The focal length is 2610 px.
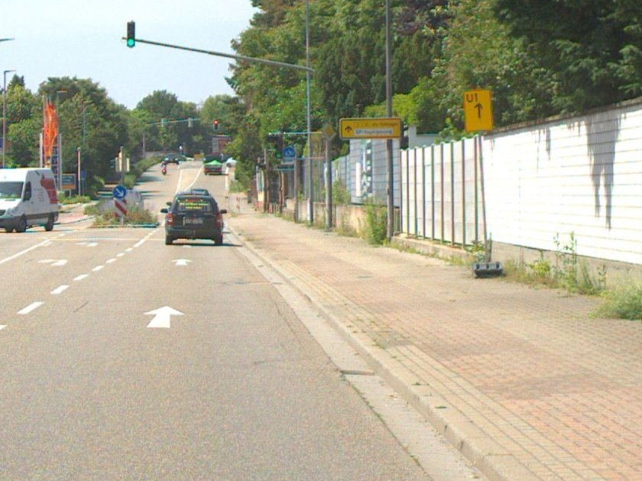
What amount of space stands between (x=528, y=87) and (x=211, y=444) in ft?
75.6

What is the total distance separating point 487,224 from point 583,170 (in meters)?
13.8

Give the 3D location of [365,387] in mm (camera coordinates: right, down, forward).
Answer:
(343, 1139, 20525)

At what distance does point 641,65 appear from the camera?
29941mm

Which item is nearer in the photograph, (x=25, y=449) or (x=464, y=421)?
(x=25, y=449)

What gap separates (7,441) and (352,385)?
5.66m

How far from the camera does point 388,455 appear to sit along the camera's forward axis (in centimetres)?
1516

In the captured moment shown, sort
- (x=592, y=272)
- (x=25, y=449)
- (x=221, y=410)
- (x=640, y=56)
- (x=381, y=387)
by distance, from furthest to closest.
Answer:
(x=592, y=272) → (x=640, y=56) → (x=381, y=387) → (x=221, y=410) → (x=25, y=449)

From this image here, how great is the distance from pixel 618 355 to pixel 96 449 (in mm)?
8014

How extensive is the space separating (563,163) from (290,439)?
21.5 metres

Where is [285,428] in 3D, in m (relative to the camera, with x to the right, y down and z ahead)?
(-0.23, 1.20, 16.82)

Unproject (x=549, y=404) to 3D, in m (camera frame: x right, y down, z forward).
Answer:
(1.52, 1.09, 17.52)

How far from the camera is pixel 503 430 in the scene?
1584 centimetres

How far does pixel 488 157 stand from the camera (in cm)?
4869

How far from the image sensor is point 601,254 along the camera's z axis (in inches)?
1327

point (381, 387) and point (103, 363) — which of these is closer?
point (381, 387)

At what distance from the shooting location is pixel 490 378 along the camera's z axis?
65.8 feet

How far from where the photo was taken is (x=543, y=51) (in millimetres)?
34327

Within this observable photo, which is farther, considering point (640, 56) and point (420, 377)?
point (640, 56)

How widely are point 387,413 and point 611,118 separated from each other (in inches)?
587

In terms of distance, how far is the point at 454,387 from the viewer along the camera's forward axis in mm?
19316

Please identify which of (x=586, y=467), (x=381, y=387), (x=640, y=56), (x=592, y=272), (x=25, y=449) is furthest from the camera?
(x=592, y=272)

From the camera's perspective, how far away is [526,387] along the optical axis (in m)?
19.0
